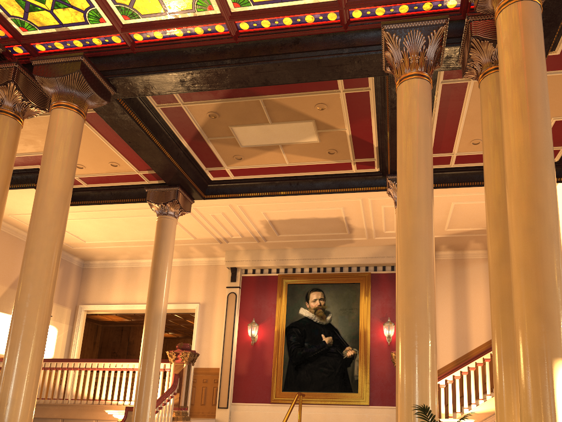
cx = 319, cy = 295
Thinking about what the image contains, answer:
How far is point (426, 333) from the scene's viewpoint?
4.17 m

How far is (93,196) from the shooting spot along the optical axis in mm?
9340

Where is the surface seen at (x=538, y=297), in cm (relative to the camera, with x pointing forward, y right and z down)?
(328, 151, 1)

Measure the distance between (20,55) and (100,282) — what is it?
30.4 ft

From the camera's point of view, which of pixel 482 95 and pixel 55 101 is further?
pixel 55 101

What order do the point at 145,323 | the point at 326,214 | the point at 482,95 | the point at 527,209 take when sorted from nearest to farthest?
the point at 527,209 < the point at 482,95 < the point at 145,323 < the point at 326,214

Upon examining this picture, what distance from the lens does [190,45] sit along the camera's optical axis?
18.0ft

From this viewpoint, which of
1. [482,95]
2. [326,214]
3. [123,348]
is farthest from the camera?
[123,348]

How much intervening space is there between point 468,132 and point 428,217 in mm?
3454

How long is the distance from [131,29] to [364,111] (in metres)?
3.11

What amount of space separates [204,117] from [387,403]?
8.00 meters

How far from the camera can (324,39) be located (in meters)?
5.30

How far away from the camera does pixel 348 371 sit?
12.2 m

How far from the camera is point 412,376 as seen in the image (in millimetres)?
4090

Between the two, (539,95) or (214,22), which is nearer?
(539,95)

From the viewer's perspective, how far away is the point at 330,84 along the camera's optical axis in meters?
6.20

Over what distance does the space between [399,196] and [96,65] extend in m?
4.10

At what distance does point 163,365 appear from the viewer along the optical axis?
9267mm

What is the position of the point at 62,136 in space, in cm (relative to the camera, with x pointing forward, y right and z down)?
(532, -288, -178)

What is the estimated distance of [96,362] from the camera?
9.48 m

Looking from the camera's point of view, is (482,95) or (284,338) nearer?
(482,95)

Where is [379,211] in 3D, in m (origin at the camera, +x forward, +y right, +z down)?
(10.34, 1.30, -1.84)

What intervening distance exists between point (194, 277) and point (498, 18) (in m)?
11.2
